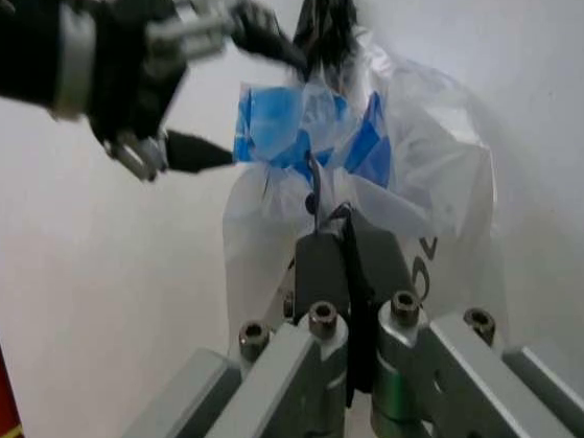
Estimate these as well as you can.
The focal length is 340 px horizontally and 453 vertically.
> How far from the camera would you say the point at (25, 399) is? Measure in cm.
Looks like 76.2 cm.
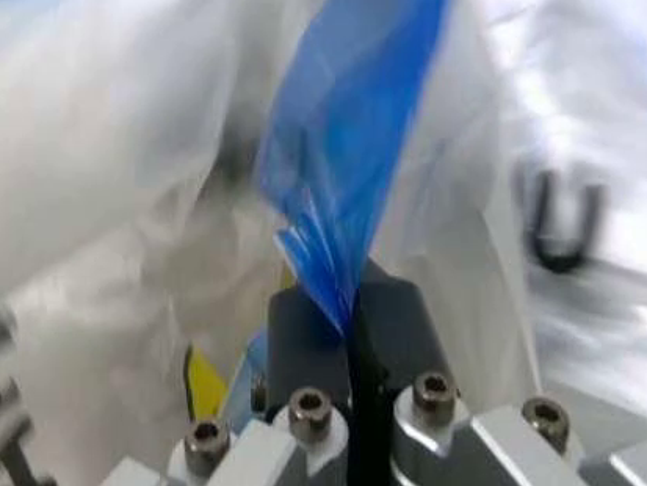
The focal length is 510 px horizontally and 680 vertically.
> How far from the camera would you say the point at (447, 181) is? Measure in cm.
Looks like 24.8 cm.
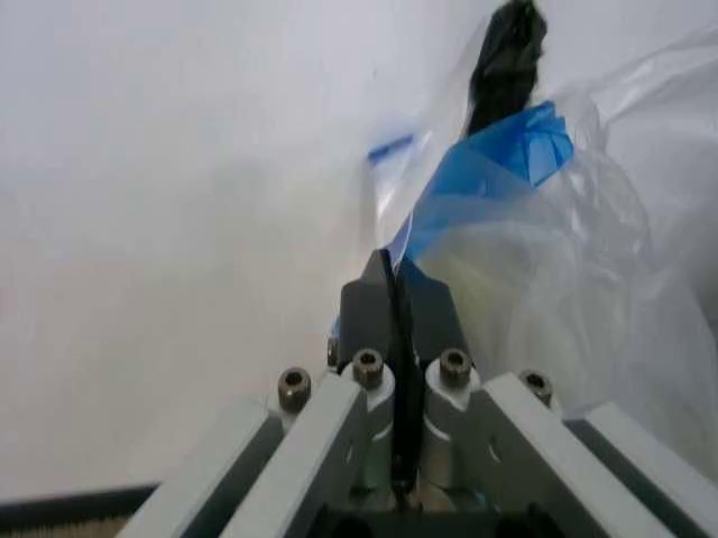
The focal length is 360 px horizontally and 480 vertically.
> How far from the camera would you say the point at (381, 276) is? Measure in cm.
Looks like 12.4 cm.
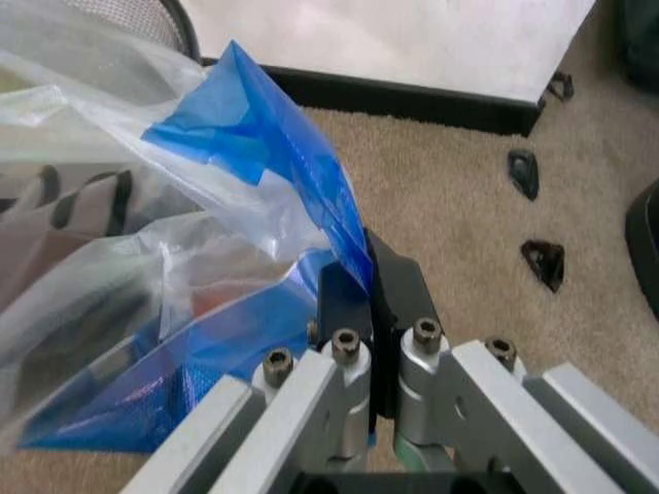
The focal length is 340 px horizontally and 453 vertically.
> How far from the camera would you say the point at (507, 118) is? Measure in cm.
Looks like 54.0 cm.
